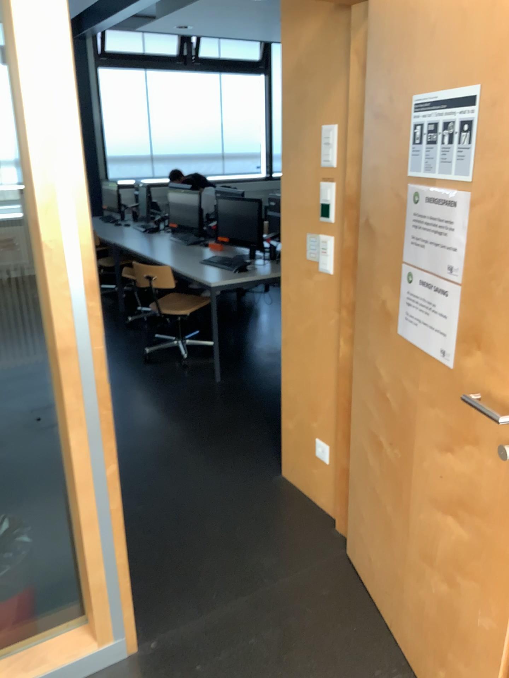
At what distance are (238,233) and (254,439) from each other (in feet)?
6.53

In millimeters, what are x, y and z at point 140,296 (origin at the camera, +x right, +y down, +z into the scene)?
(-871, -270, 4395)

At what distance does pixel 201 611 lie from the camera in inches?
79.7

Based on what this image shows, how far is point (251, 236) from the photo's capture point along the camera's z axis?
183 inches

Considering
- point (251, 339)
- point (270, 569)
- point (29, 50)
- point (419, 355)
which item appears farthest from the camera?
point (251, 339)

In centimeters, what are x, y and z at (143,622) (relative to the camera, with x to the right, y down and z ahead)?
(-38, 102, 199)

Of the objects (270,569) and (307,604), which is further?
(270,569)

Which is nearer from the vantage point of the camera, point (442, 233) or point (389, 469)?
point (442, 233)

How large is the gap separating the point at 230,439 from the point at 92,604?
1.53 meters

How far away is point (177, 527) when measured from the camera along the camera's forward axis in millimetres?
2482

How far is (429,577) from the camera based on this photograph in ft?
5.19

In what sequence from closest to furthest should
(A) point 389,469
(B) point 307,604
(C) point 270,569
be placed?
(A) point 389,469 → (B) point 307,604 → (C) point 270,569

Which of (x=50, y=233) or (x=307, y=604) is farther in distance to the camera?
(x=307, y=604)

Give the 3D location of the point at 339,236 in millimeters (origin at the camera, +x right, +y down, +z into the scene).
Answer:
(316, -352, 2092)

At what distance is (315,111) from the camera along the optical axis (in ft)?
6.97

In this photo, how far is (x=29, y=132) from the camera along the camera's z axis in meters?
1.33

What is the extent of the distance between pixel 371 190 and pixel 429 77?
0.43 metres

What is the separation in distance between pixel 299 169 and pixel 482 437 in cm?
138

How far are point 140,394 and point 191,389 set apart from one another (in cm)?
34

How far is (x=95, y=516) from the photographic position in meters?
1.68

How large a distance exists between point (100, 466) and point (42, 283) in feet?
1.84

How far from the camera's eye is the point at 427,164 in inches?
55.6

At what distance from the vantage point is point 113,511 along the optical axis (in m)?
1.70
